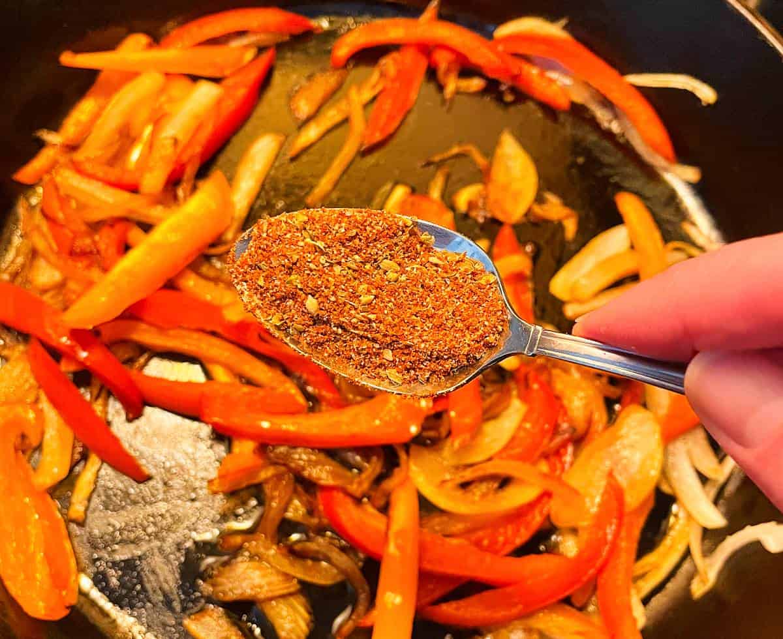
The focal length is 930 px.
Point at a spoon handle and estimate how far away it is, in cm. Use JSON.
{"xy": [610, 359], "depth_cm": 20.9}
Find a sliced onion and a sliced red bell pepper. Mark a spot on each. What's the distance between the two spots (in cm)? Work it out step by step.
Sliced onion: at (537, 479), depth ≈ 26.1 cm
Sliced red bell pepper: at (430, 545), depth ≈ 25.5 cm
Gap across the image ≈ 3.5 cm
Depth gap = 26.1 - 25.5 = 0.6 cm
Distance = √(gap across the image² + depth gap²) = √(3.5² + 0.6²) = 3.6 cm
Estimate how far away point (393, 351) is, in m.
0.225
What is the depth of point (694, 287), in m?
0.193
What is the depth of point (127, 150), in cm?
29.5
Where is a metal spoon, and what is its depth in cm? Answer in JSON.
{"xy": [512, 338], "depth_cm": 22.6}
